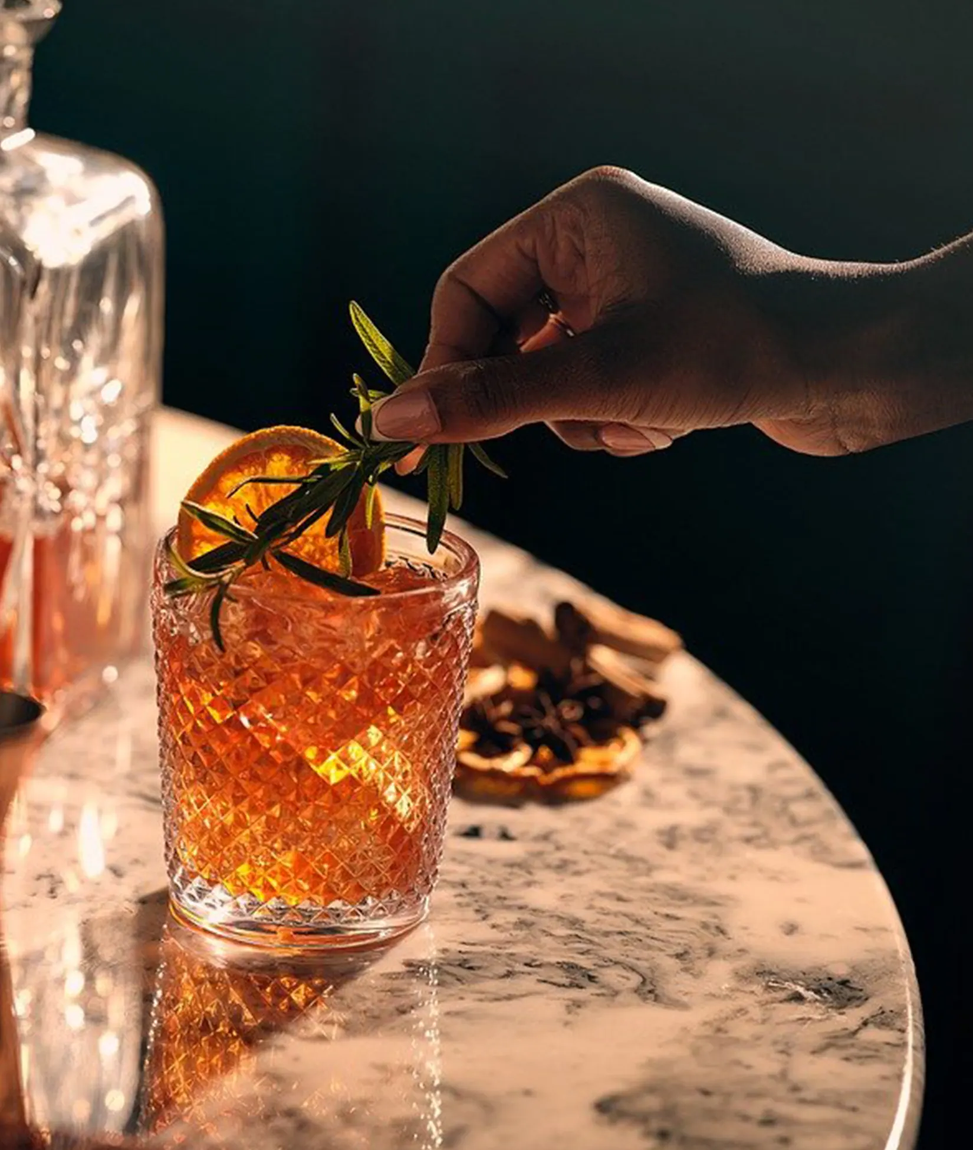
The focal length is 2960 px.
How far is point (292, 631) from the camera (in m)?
0.760
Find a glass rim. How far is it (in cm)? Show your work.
Location: (388, 596)
Edges: (160, 548), (477, 564)
Span in the image = √((477 − 160)² + (564 − 548)²) = 317 px
True span ≈ 8.5 cm
Distance from the camera = focal length × true span ÷ span in the image = 2960 × 8.5 ÷ 317 = 79.4 cm
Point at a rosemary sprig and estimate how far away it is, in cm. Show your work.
Location: (324, 499)
Edges: (171, 596), (479, 444)
Span in the image = √((479 − 171)² + (596 − 444)²) = 343 px
True span ≈ 8.7 cm
Distance from the camera = focal length × true span ÷ span in the image = 2960 × 8.7 ÷ 343 = 75.1 cm
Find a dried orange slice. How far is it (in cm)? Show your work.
Location: (261, 496)
Edges: (201, 475), (383, 530)
Span in the image = √((383 − 201)² + (530 − 475)²) = 190 px
True span ≈ 5.0 cm
Distance from the camera = focal length × true span ÷ span in the image = 2960 × 5.0 ÷ 190 = 77.9 cm
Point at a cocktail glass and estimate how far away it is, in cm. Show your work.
Location: (312, 744)
Edges: (253, 941), (391, 516)
Span in the image = √((391 − 253)² + (941 − 516)²) = 447 px
True span ≈ 11.7 cm
Distance from the camera = focal length × true span ÷ span in the image = 2960 × 11.7 ÷ 447 = 77.5 cm
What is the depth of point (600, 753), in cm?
94.0
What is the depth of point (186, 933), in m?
0.803
